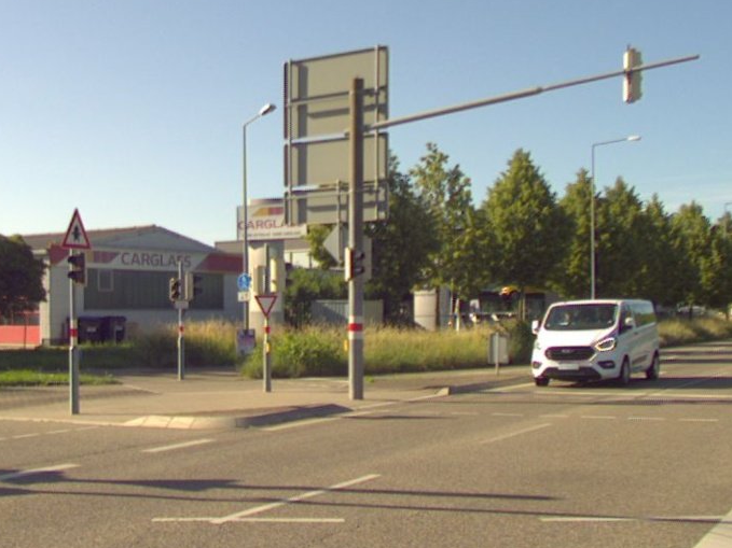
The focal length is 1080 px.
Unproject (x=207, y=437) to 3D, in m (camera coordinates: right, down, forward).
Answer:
(-2.22, 2.25, 15.00)

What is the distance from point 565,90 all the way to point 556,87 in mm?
177

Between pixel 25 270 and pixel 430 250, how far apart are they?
15.6 meters

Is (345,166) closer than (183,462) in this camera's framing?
No

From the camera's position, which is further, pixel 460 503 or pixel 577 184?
pixel 577 184

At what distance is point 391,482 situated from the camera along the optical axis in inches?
416

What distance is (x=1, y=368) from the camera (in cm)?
3374

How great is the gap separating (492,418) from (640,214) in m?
65.6

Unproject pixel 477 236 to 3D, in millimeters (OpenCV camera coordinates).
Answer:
(4602, -1566, 48379)

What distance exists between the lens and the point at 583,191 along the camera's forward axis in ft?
236

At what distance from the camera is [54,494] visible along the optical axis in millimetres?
9757

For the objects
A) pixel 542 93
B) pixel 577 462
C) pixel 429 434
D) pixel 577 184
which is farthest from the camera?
pixel 577 184

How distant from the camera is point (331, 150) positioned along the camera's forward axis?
73.5 ft

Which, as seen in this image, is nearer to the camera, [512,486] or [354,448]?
[512,486]

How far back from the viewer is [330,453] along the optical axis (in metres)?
13.1

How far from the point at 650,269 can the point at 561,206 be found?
11.5m

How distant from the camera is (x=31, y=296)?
37623mm

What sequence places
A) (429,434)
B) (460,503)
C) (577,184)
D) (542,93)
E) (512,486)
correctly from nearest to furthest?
(460,503) < (512,486) < (429,434) < (542,93) < (577,184)

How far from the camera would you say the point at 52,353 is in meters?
38.9

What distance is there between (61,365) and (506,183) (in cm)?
3251

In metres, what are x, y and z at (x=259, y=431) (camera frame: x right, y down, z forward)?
(-1.61, 2.31, 16.24)

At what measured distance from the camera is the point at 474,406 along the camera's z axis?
837 inches

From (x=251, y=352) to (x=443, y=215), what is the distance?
47.4ft
